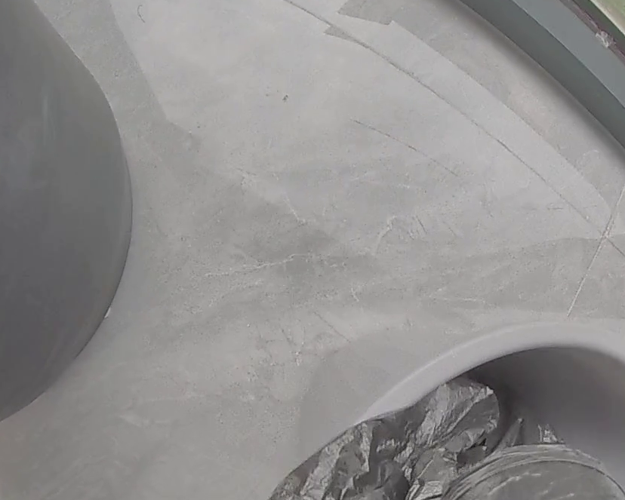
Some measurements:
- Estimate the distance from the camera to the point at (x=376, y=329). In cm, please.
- 35.5 centimetres
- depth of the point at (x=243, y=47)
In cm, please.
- 36.8 centimetres
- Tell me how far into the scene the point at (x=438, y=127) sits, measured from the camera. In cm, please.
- 37.7 centimetres
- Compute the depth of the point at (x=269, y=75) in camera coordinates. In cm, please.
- 36.8 centimetres
